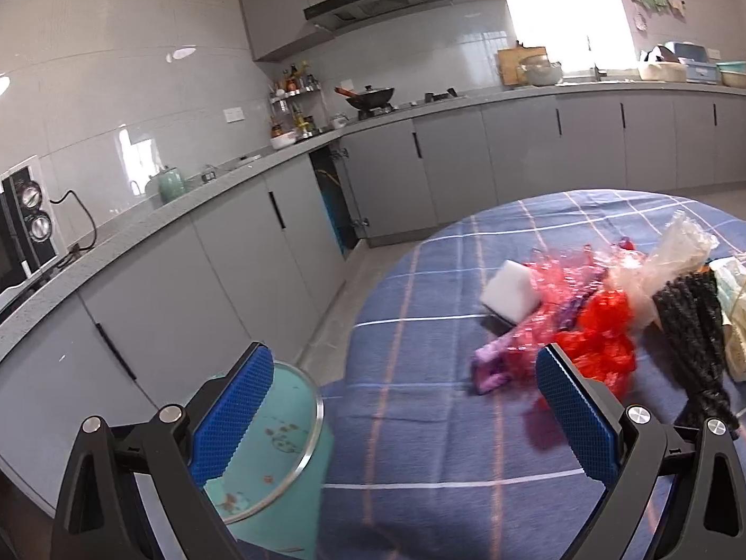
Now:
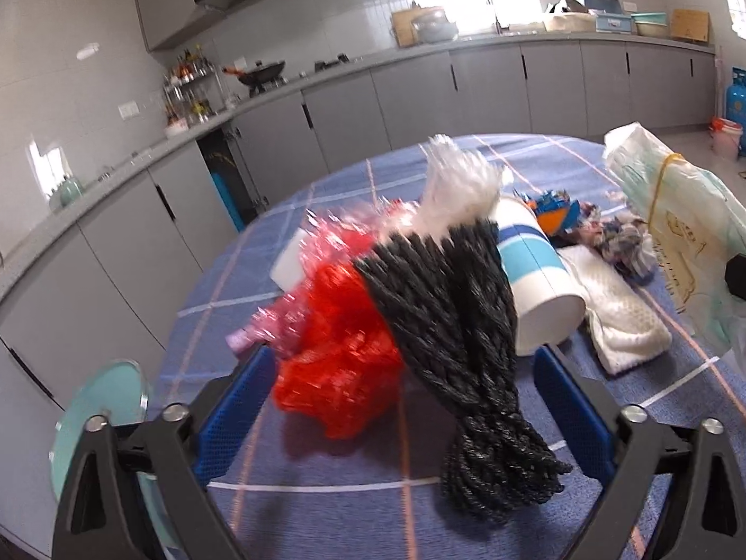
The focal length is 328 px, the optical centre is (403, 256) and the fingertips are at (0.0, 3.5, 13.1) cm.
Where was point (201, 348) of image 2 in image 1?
[406, 359]
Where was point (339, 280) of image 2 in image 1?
[612, 304]
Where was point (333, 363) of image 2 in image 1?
[597, 368]
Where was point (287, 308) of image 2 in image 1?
[540, 325]
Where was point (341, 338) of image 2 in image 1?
[601, 349]
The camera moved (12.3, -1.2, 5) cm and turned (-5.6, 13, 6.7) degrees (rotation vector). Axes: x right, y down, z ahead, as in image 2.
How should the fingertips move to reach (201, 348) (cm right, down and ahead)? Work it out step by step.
Same point in image 1: (406, 359)
Lens distortion: too large to triangulate
Depth ≈ 23.6 cm
Right of the camera ≈ -17.4 cm
Down from the camera ≈ 7.9 cm
From the fingertips = (right, down, depth) - fingertips = (-17.4, 7.9, 23.6) - (0.0, 3.5, 13.1) = (-17.4, 4.4, 10.5) cm
Between the fingers? no
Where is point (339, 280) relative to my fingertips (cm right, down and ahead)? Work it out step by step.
Same point in image 1: (612, 304)
Lens distortion: too large to triangulate
Depth ≈ 15.3 cm
Right of the camera = (x - centre x) × depth / focal length = (339 - 403) × 15.3 / 328 = -3.0 cm
Down from the camera = (y - centre y) × depth / focal length = (280 - 256) × 15.3 / 328 = 1.1 cm
From the fingertips = (right, down, depth) - fingertips = (-3.0, 1.1, 15.3) - (0.0, 3.5, 13.1) = (-3.0, -2.4, 2.2) cm
Between the fingers? no
